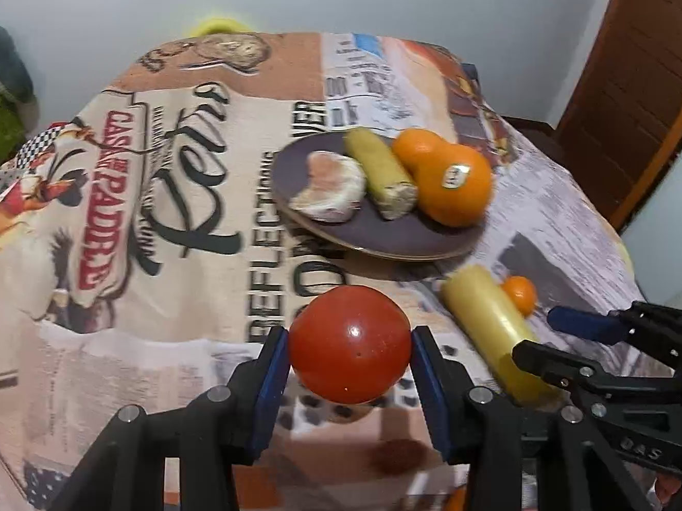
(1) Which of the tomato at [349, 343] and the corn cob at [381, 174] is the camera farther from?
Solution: the corn cob
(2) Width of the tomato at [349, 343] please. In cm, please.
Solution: 4.6 centimeters
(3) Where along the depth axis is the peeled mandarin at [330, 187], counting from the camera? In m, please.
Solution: 0.236 meters
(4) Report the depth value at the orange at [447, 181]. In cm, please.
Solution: 22.3 centimeters
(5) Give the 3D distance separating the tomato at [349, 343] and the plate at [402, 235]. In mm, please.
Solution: 151 millimeters
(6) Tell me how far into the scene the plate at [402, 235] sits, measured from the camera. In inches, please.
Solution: 9.6 inches
